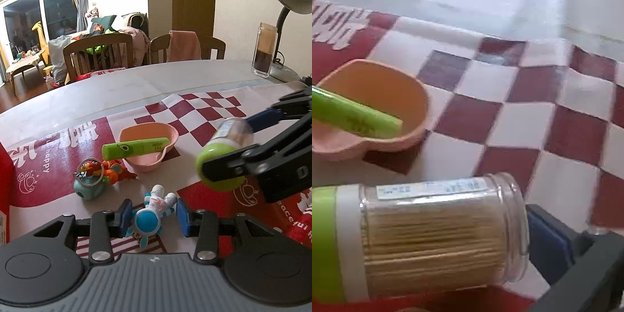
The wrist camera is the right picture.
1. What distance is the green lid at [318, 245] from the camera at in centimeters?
11.6
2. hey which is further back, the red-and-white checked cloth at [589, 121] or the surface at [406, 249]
red-and-white checked cloth at [589, 121]
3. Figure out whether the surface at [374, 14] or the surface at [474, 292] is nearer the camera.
surface at [474, 292]
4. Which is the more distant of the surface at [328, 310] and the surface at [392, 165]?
surface at [392, 165]
